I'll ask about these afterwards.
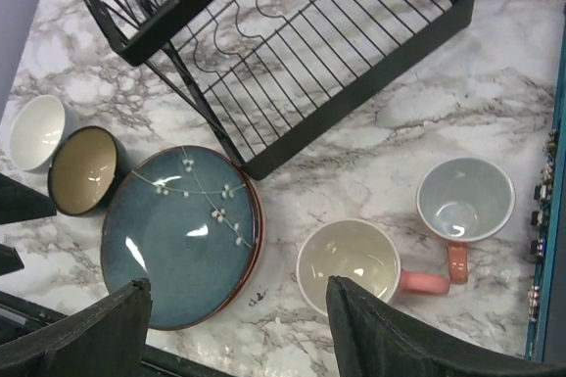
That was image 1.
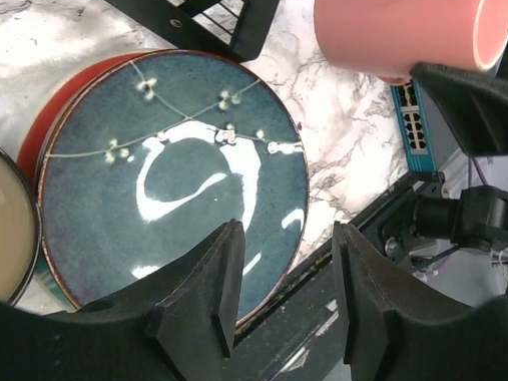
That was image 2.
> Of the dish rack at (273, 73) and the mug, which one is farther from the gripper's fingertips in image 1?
dish rack
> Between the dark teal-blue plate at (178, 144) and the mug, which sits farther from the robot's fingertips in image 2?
dark teal-blue plate
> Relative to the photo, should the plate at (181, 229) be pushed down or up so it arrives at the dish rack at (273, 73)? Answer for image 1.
up
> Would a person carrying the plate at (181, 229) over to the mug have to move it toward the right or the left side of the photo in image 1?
right
